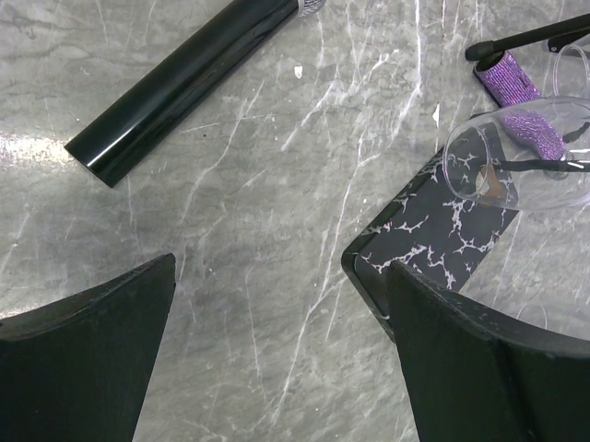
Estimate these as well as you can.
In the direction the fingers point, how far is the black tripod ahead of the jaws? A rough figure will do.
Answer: It's 299 millimeters.
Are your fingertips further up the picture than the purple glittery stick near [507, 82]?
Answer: No.
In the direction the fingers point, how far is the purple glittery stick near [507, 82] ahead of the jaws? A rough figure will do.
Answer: It's 305 millimeters.
